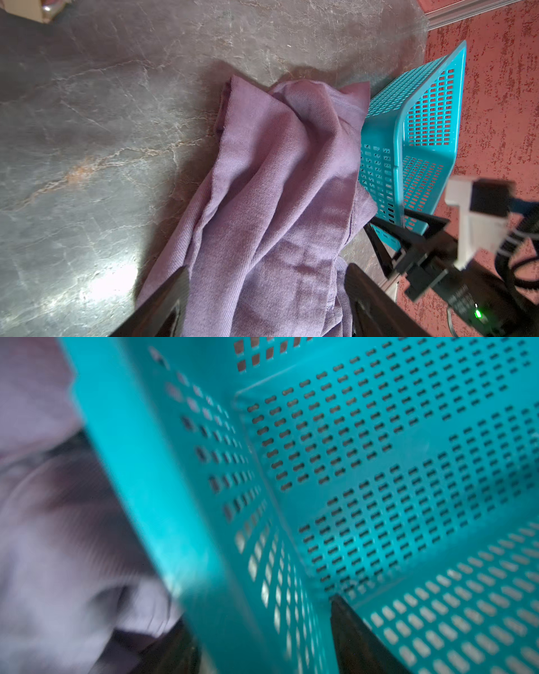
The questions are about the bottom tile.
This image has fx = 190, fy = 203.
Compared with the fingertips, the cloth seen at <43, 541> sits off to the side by 7.3cm to the left.
